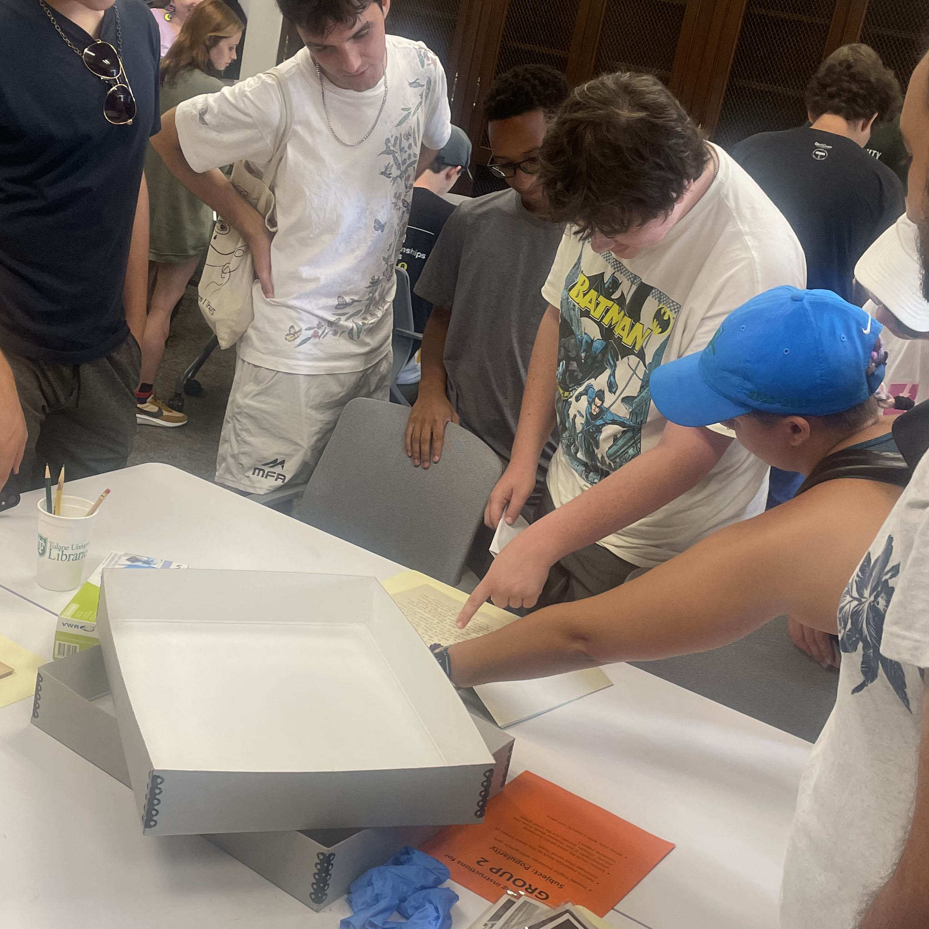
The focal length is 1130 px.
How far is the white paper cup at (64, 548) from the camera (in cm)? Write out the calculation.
Endpoints: (66, 495), (64, 591)
Real span ≈ 12.5 cm
Span in the image = √((66 - 64)² + (591 - 495)²) = 96 px
Depth = focal length × real span / span in the image = 1130 × 12.5 / 96 = 147.1 cm
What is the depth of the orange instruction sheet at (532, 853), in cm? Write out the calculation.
Endpoints: (421, 846), (673, 845)
Real span ≈ 25.5 cm
Span in the image = √((673 - 421)² + (846 - 845)²) = 252 px
Depth = focal length × real span / span in the image = 1130 × 25.5 / 252 = 114.3 cm
